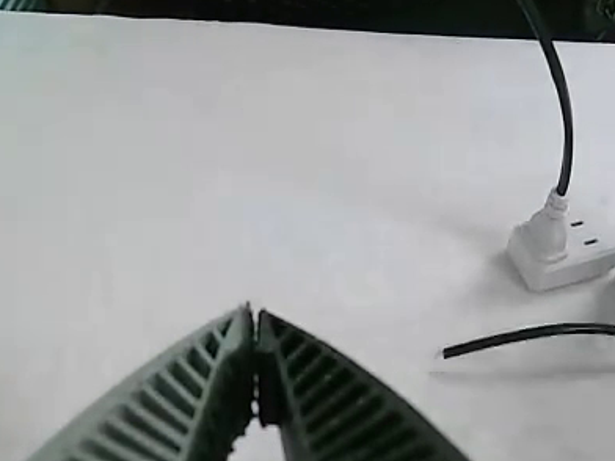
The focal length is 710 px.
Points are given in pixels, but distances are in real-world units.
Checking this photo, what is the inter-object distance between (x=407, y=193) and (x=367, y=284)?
53mm

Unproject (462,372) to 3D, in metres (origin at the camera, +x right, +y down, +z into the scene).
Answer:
(0.061, 0.056, 0.290)

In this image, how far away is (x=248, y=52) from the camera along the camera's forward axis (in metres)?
0.392

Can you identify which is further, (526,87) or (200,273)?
(526,87)

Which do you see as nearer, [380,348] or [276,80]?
[380,348]

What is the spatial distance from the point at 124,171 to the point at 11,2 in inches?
19.61

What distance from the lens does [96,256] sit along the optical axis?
31.4 cm

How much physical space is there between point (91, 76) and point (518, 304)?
24.8 cm

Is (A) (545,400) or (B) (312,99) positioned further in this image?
(B) (312,99)

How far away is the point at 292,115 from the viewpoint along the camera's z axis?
1.198 feet

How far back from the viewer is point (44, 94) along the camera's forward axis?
14.70 inches

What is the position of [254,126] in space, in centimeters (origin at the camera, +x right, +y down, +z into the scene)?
(-2.7, -5.3, 36.0)

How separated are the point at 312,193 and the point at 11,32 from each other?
210mm

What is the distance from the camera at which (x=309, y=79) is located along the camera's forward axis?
380mm

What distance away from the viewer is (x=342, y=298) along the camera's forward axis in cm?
30.7

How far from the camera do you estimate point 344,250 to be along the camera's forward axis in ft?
1.050

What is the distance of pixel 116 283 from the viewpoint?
1.008 ft

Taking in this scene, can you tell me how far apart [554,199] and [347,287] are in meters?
0.092

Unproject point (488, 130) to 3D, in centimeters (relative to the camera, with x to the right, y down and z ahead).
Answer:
(9.1, -5.0, 36.2)

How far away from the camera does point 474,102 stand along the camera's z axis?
0.373 m

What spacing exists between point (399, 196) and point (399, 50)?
102mm
